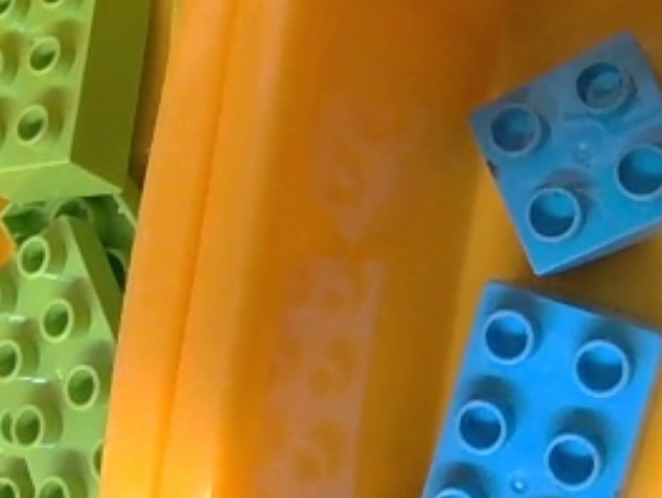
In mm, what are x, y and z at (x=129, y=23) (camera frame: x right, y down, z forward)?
(-45, -50, 217)

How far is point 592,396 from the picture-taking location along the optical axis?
0.162 m

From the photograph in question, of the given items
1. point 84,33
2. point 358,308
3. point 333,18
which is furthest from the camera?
point 84,33

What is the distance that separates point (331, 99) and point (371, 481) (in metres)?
0.070

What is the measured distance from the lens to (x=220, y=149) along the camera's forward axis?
0.132m

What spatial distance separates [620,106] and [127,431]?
0.093m

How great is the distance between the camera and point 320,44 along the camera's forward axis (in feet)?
0.447

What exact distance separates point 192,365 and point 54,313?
8.4cm

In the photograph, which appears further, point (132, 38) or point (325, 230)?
point (132, 38)

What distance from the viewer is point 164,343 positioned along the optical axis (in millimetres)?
135

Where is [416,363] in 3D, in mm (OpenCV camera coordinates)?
(16, 21, 181)

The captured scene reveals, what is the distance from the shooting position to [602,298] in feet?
0.598

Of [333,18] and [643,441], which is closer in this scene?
[333,18]

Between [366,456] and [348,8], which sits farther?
[366,456]

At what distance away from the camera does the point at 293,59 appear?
13.1cm

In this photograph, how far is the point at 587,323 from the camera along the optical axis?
16.3 cm

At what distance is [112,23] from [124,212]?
0.135 feet

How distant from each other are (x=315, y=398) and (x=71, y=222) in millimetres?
89

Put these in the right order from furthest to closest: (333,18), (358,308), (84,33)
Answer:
1. (84,33)
2. (358,308)
3. (333,18)

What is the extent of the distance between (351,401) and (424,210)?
0.037 m

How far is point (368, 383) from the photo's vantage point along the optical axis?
0.166 metres

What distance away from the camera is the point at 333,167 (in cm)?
14.5

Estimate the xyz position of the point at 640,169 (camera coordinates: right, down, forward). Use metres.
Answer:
(0.051, -0.013, 0.162)
